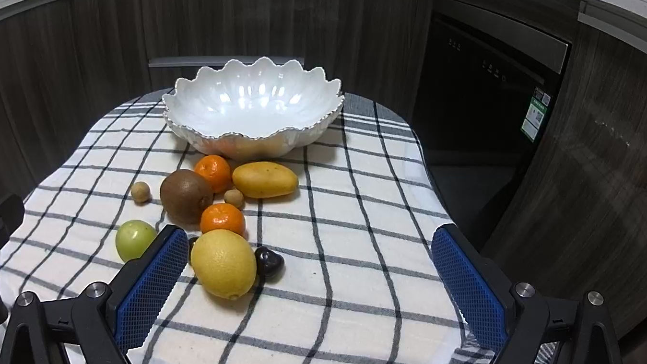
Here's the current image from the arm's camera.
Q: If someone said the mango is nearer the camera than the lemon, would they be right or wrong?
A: Wrong
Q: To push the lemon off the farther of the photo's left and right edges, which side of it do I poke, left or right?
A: Left
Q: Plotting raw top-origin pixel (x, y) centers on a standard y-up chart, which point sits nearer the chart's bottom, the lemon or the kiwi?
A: The kiwi
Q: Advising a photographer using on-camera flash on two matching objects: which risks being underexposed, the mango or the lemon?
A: The mango
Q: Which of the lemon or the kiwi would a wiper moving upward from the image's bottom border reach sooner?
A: The lemon
